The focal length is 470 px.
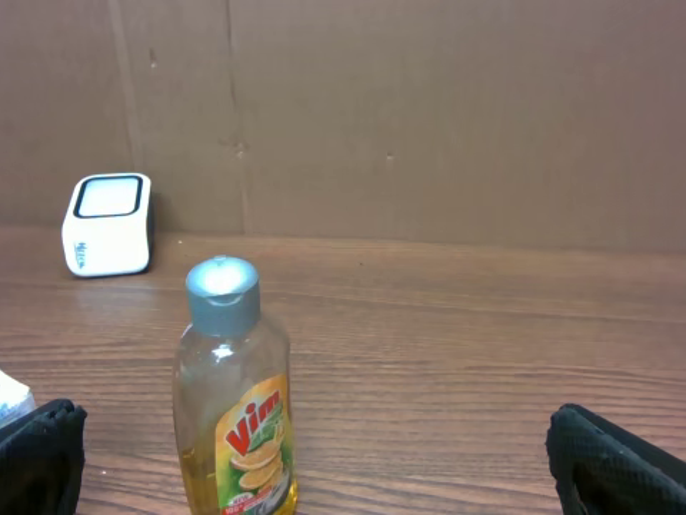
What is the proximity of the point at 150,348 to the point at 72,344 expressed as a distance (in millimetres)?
73

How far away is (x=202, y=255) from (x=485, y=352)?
0.355 m

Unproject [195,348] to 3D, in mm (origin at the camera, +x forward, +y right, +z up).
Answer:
(205, -66, -41)

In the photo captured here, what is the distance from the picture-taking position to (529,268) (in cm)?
56.4

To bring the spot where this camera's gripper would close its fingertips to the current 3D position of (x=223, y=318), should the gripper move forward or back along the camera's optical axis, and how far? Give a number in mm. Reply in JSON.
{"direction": "forward", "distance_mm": 99}

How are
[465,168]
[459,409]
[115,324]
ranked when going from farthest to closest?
[465,168]
[115,324]
[459,409]

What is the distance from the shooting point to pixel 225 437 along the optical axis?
0.210 m

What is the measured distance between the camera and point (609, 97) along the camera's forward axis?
52.9 centimetres

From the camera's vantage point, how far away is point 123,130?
594 millimetres

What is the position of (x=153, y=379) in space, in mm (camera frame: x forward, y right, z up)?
(371, -154, -99)

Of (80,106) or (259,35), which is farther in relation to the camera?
(80,106)

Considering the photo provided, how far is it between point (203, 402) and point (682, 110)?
1.957ft

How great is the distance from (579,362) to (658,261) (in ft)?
0.925

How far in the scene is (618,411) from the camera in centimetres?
35.3

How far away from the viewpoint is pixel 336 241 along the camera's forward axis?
627 mm

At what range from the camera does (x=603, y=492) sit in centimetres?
8.0

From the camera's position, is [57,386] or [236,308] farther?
[57,386]

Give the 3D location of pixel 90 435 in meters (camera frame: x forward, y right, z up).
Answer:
(0.317, -0.177, -0.125)

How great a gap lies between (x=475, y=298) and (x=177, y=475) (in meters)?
0.335

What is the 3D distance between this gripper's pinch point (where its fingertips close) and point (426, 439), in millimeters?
255

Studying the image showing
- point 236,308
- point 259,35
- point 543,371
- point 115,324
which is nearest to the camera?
point 236,308

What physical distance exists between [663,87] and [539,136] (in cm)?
13.5

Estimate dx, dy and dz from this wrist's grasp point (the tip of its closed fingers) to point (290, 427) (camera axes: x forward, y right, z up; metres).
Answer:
(0.151, -0.024, -0.056)

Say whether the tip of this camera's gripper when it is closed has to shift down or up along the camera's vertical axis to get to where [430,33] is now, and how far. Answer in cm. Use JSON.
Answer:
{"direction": "up", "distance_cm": 28.3}

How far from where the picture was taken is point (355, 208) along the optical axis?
0.614m

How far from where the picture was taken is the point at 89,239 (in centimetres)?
49.9
